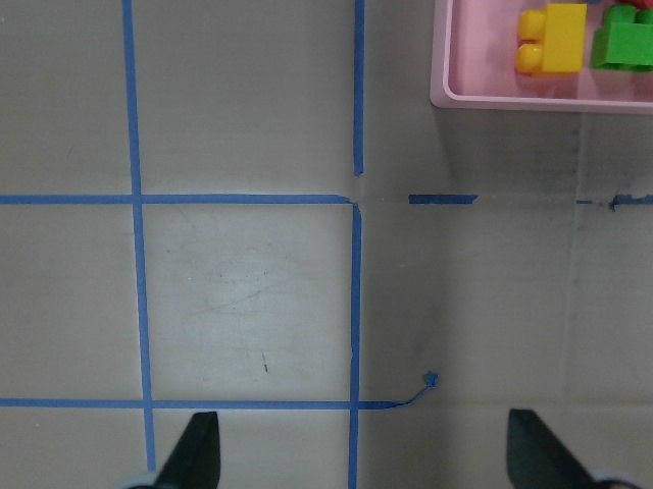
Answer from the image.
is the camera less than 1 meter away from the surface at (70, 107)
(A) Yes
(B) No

(A) Yes

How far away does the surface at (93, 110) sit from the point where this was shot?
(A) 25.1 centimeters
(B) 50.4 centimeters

(B) 50.4 centimeters

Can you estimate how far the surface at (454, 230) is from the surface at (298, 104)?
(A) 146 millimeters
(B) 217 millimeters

(B) 217 millimeters

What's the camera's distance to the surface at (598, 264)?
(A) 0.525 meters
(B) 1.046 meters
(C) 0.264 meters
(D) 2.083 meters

(A) 0.525 meters

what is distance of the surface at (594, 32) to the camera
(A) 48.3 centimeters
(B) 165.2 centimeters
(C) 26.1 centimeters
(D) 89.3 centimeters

(A) 48.3 centimeters

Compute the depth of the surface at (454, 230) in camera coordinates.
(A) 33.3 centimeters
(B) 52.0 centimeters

(B) 52.0 centimeters

